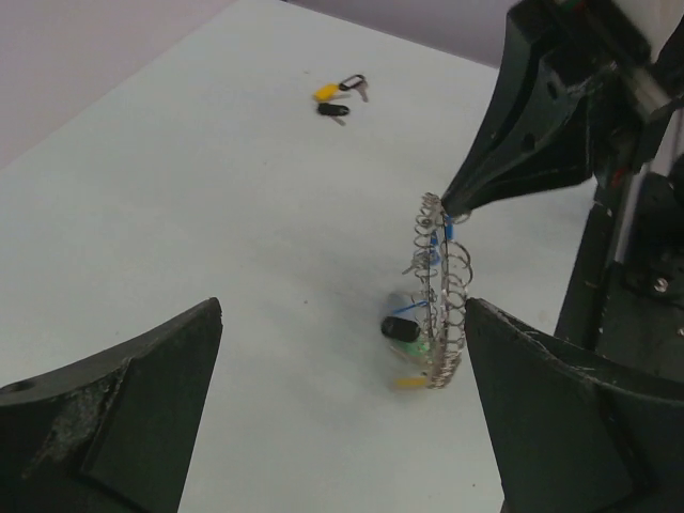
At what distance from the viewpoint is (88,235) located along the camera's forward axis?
19.78 inches

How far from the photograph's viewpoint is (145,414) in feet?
0.311

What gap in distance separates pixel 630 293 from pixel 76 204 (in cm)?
67.4

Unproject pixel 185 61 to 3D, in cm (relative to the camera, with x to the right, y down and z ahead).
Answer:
(-26.7, -33.0, 68.9)

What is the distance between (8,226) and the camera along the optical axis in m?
0.507

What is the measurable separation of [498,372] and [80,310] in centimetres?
47.0

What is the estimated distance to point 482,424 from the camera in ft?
1.284

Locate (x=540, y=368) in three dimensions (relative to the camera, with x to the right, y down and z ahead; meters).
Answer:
(0.043, 0.024, 0.092)

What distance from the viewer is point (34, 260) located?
1.583 feet

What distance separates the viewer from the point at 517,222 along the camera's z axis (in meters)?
0.521

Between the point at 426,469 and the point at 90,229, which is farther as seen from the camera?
the point at 90,229

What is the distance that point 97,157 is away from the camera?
570 millimetres

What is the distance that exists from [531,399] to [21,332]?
515mm

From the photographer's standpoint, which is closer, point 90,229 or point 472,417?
point 472,417

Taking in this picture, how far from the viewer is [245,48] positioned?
0.713m

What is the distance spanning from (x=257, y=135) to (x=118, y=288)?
11.06 inches

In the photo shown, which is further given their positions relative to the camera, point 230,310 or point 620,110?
point 230,310
